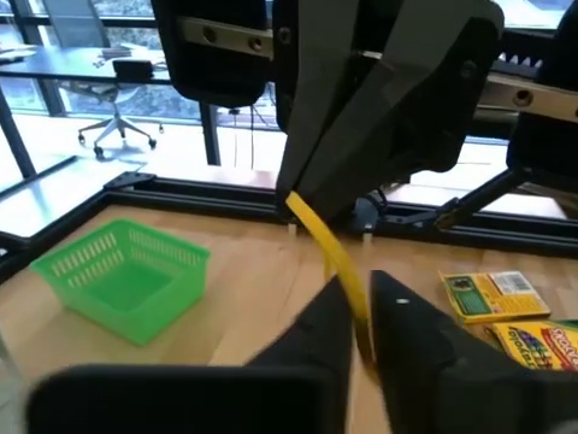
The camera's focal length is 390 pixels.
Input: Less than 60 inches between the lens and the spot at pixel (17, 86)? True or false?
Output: false
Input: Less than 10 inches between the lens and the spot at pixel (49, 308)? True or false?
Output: false
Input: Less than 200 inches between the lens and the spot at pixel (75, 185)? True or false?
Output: true
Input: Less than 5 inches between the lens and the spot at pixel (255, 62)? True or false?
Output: false
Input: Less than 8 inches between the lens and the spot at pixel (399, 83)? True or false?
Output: true
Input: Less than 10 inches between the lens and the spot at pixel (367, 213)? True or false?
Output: false
